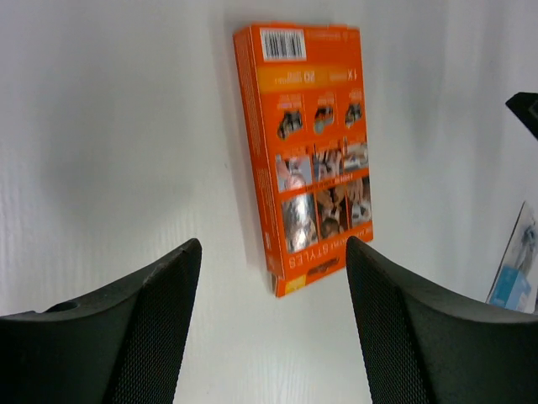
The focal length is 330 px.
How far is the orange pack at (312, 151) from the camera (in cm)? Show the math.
True span ≈ 18.5 cm
Opposite edges: (294, 24), (330, 272)
Span in the image = sqrt((330 - 294)^2 + (272 - 24)^2) = 251 px
Distance = focal length * true span / span in the image = 330 * 18.5 / 251 = 24.3 cm
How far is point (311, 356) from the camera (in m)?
0.30
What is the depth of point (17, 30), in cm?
15.8
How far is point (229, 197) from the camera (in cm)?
23.3
